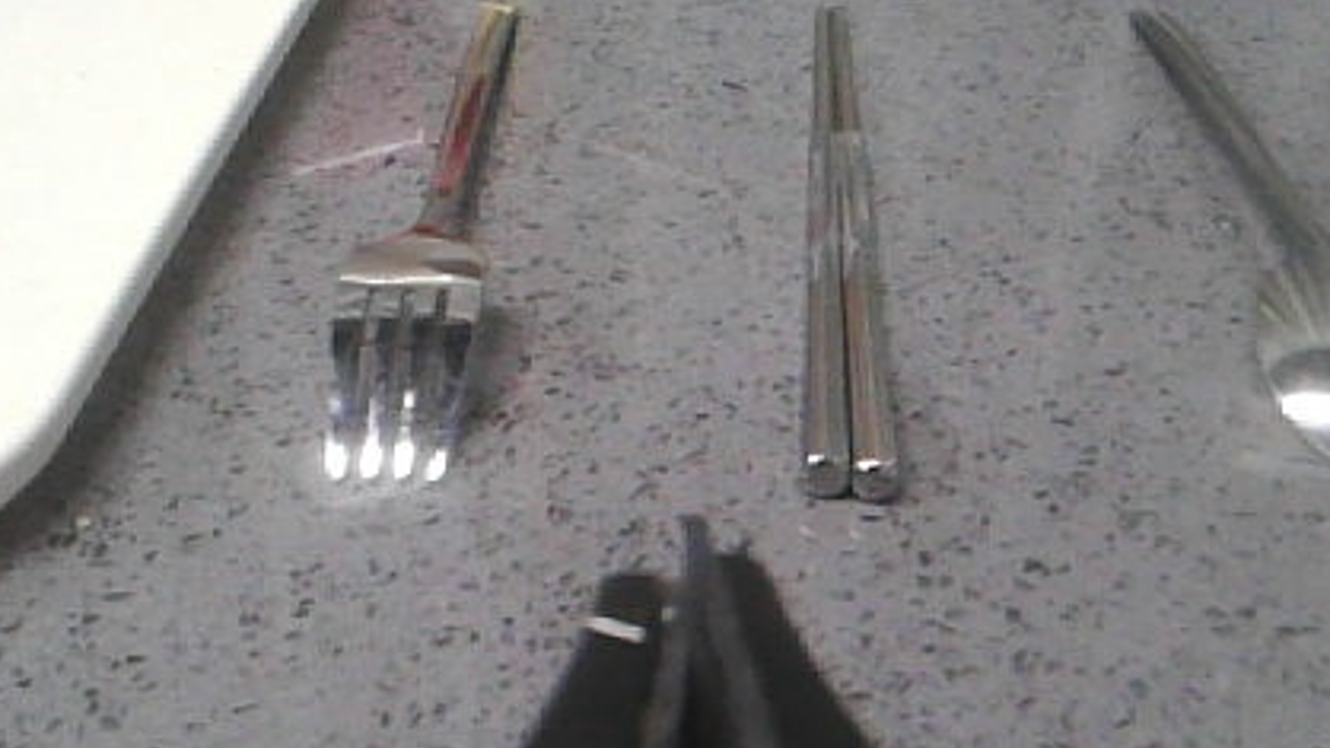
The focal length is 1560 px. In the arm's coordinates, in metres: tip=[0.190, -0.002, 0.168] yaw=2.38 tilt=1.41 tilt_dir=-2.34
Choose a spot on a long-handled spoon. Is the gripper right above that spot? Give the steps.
Long-handled spoon: at (1325, 300)
Where the gripper would land: below the image
Gap right in the image ≈ 0.114 m
Gap up in the image ≈ 0.157 m
Image right, in the arm's axes = (cos(yaw), sin(yaw)) = (cos(2.38), sin(2.38)) = (-0.724, 0.690)
Image up, in the arm's axes = (-sin(yaw), cos(yaw)) = (-0.690, -0.724)
Move = gap right × image right + gap up × image up = 0.114 × (-0.724, 0.690) + 0.157 × (-0.690, -0.724) = (-0.191, -0.035) m
New position = tip + move = (0.190, -0.002) + (-0.191, -0.035) = (-0.001, -0.037) m
Length of the move = √((-0.191)² + (-0.035)²) = 0.194 m
Lined up (within 0.02 m)? 0.194 ≥ 0.02, so no
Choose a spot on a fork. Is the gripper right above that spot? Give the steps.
Fork: at (424, 259)
Where the gripper would land: below the image
Gap right in the image ≈ -0.043 m
Gap up in the image ≈ 0.138 m
Image right, in the arm's axes = (cos(yaw), sin(yaw)) = (cos(2.38), sin(2.38)) = (-0.724, 0.690)
Image up, in the arm's axes = (-sin(yaw), cos(yaw)) = (-0.690, -0.724)
Move = gap right × image right + gap up × image up = -0.043 × (-0.724, 0.690) + 0.138 × (-0.690, -0.724) = (-0.064, -0.130) m
New position = tip + move = (0.190, -0.002) + (-0.064, -0.130) = (0.126, -0.132) m
Length of the move = √((-0.064)² + (-0.130)²) = 0.145 m
Lined up (within 0.02 m)? 0.145 ≥ 0.02, so no
